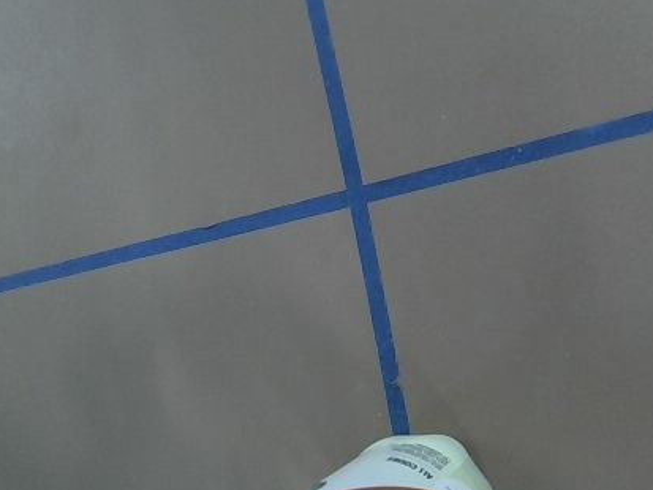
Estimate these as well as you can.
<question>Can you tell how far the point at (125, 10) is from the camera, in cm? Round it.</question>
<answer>46 cm</answer>
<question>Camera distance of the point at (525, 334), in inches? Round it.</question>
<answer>15 in</answer>
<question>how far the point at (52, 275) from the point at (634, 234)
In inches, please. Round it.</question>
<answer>14 in</answer>
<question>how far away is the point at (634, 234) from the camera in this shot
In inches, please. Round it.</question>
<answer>14 in</answer>
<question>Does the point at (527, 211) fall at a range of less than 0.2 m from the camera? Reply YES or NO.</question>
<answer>NO</answer>
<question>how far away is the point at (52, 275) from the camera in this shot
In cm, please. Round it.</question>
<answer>48 cm</answer>
